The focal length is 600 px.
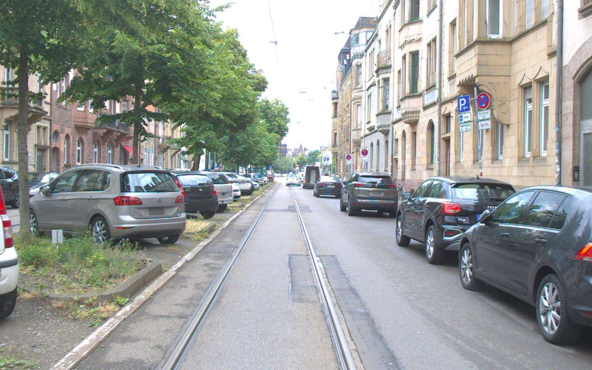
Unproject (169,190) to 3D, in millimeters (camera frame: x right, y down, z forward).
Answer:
(-2464, 97, 11705)

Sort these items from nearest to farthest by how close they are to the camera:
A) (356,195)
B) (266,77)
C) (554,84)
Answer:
(554,84) → (356,195) → (266,77)

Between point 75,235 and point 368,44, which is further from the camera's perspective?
point 368,44

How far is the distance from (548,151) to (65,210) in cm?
1198

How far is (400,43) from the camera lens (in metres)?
33.1

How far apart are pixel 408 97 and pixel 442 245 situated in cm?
2224

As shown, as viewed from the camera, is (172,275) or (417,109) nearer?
(172,275)

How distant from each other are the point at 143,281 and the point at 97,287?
836 millimetres

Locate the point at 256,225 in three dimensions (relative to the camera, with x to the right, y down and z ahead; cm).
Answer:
(-114, 112, 1761)

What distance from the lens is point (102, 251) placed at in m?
8.75

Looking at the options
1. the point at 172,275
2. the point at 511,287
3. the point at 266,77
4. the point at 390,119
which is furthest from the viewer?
the point at 390,119

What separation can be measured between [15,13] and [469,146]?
694 inches

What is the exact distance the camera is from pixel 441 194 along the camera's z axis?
1067 centimetres

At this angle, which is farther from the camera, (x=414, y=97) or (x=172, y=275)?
(x=414, y=97)

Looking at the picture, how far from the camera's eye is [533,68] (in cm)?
1690

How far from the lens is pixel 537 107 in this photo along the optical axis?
16.9 meters

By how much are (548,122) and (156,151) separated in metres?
58.2

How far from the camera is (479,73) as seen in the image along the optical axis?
1858cm

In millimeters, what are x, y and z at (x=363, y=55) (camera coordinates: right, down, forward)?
(6067, -11032, 53573)

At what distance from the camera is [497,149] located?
66.4ft

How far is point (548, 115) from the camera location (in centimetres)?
1612

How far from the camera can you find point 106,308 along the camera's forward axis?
21.1ft

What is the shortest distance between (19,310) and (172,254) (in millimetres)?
4620
